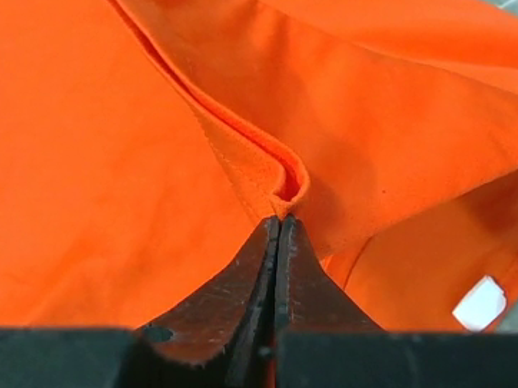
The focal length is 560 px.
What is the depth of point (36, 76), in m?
0.336
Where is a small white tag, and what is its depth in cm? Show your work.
Pixel: (482, 304)
Opposite edges: (468, 292), (494, 319)
Apparent size = sqrt((494 - 468)^2 + (319 - 292)^2) = 37 px
True size ≈ 1.7 cm
Distance = focal length * true size / apparent size = 560 * 1.7 / 37 = 25.7 cm
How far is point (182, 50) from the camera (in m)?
0.216
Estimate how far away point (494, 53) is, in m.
0.260
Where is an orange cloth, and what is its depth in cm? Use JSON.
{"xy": [35, 7], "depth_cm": 33.8}
